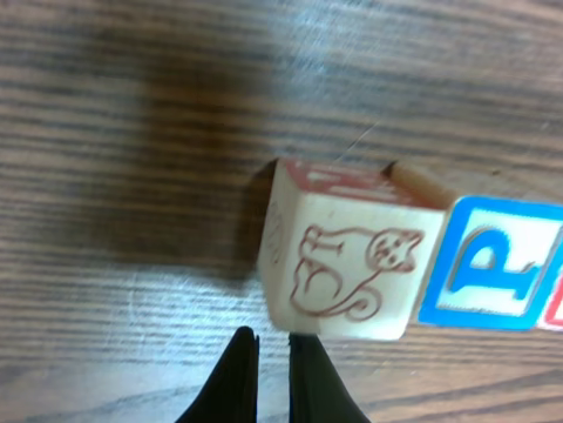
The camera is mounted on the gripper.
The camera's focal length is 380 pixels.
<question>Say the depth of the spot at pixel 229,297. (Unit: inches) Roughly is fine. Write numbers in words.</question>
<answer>Four inches</answer>
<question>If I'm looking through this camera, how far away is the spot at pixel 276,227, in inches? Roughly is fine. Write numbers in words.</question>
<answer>Three inches</answer>
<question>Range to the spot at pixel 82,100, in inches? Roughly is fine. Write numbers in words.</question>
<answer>Three inches</answer>
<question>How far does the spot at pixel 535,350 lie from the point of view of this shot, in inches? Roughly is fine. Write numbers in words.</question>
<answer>Five inches</answer>
